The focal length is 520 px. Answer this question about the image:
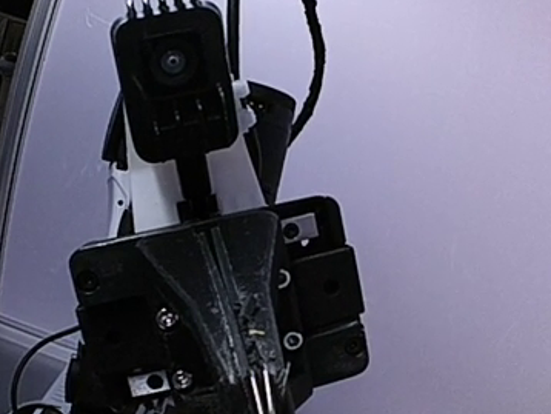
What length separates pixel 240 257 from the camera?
146mm

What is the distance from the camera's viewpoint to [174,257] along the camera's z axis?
15.0cm

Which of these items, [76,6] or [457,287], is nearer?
[76,6]

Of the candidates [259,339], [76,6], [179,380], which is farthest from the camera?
[76,6]

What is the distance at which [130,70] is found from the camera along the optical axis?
152 mm

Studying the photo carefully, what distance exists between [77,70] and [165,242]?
0.60 meters

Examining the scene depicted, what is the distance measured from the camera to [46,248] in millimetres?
719

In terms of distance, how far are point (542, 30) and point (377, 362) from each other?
567 millimetres

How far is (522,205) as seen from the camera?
73.6cm

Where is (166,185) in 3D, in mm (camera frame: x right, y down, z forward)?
(-40, -8, 190)

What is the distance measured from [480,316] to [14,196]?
732 millimetres

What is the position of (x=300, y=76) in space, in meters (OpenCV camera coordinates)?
(0.034, -0.175, 0.685)

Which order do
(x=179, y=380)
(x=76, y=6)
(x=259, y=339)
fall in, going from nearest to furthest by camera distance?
(x=259, y=339)
(x=179, y=380)
(x=76, y=6)

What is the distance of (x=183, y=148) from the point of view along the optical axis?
0.17m

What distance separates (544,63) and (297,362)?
0.71 meters

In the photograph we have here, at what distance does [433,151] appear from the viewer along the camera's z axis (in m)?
0.71

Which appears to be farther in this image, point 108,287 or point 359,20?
point 359,20

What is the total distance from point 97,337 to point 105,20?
1.968 ft

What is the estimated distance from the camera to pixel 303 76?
2.249ft

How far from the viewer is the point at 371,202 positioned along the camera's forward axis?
2.378 feet

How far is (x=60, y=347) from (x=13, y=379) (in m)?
0.12

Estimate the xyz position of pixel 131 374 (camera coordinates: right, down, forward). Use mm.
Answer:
(-51, 61, 176)

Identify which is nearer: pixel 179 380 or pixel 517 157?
pixel 179 380
